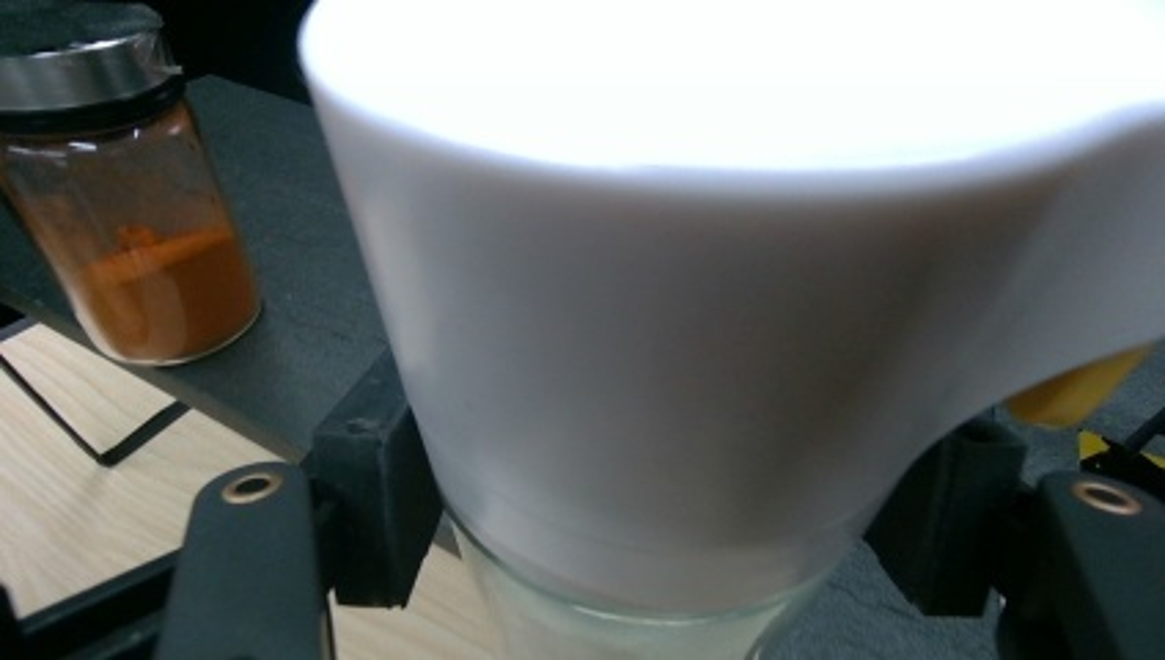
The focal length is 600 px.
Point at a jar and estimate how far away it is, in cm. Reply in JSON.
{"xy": [108, 174], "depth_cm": 17.8}
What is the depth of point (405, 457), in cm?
7.5
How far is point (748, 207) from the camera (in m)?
0.036
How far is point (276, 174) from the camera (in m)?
0.311
